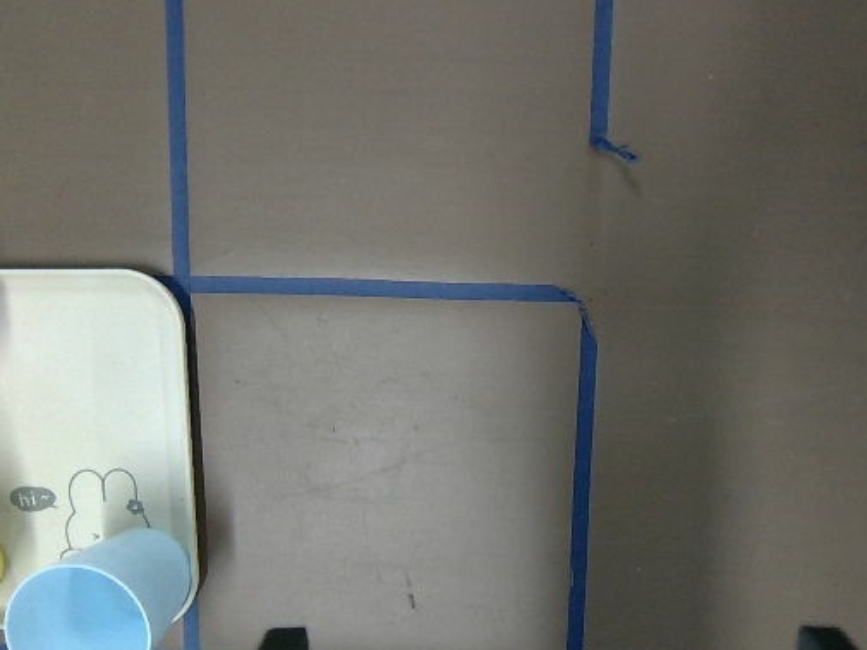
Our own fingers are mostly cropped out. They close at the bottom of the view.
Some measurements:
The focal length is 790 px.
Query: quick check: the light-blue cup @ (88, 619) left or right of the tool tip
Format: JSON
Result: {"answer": "left"}
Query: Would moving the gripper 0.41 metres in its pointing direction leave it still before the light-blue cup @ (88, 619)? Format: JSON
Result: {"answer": false}
